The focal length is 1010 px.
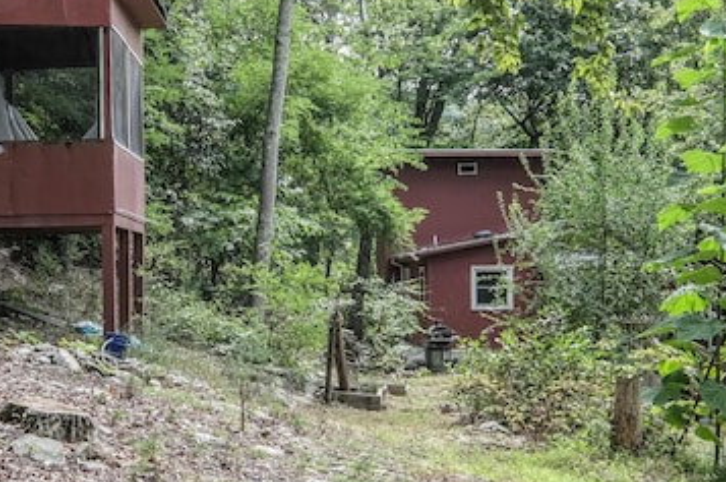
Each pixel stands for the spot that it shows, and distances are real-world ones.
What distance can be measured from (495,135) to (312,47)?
20074mm

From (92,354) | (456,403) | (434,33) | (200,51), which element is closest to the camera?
(92,354)

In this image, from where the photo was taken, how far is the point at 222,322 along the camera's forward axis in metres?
13.5

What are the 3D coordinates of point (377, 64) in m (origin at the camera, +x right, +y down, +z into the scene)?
(0.28, -3.65, 21.14)

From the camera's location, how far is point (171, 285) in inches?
626

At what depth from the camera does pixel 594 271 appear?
50.7 ft

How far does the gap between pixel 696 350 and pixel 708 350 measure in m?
0.49

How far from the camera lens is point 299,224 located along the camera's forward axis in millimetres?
17830

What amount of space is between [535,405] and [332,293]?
4068 mm

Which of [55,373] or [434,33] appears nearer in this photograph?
[55,373]

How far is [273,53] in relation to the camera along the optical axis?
57.8ft

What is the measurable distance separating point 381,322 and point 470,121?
20.8m

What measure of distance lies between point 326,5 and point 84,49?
19156 millimetres

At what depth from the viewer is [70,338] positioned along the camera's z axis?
11.0 m

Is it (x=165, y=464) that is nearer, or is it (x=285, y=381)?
(x=165, y=464)

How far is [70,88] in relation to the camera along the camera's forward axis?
1429 centimetres

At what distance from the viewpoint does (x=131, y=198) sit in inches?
472

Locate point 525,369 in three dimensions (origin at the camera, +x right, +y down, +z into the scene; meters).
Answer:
(1.91, 1.52, 12.10)

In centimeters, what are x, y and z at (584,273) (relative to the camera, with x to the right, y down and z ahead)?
(331, 50, 1552)

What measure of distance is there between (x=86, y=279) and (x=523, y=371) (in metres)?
7.69

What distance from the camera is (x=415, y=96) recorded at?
36422 millimetres

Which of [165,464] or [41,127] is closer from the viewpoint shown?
[165,464]

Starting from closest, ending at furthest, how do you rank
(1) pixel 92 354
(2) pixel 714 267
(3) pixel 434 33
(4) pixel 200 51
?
(2) pixel 714 267 → (1) pixel 92 354 → (4) pixel 200 51 → (3) pixel 434 33
